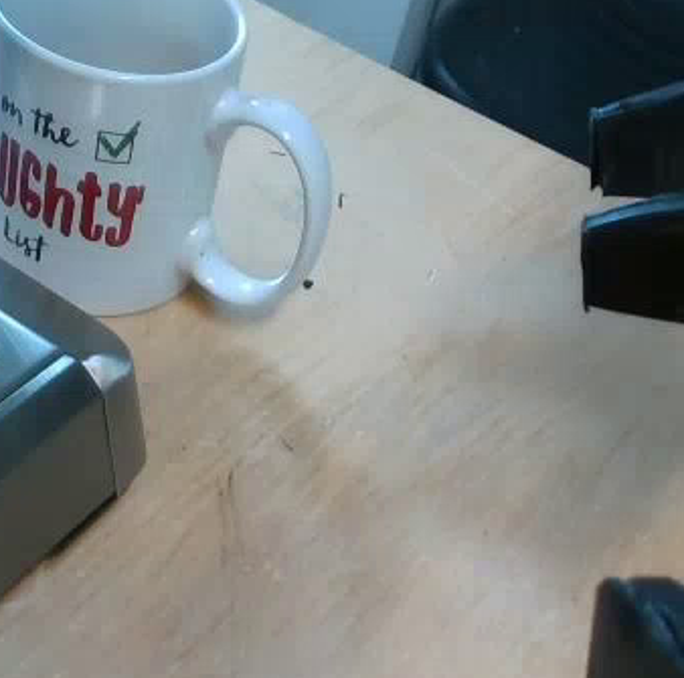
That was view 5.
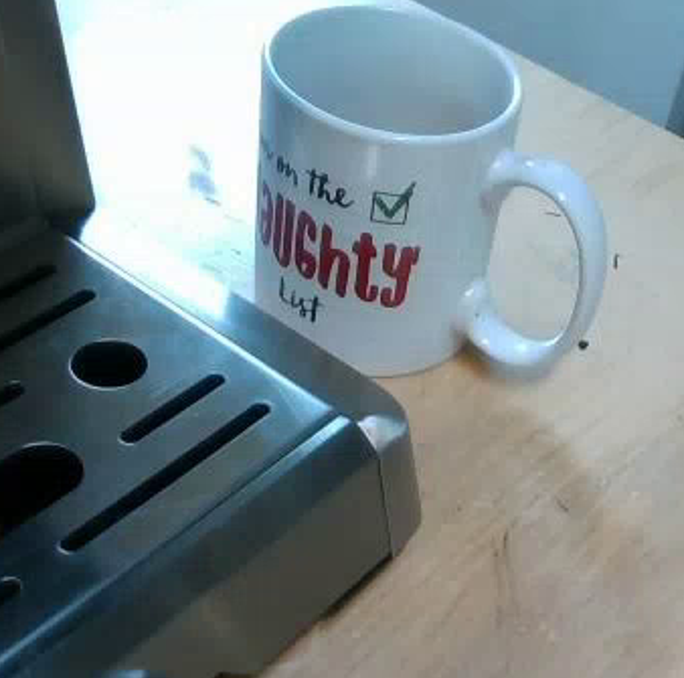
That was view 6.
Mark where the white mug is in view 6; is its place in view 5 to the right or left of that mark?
left
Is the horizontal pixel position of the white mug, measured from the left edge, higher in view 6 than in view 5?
yes
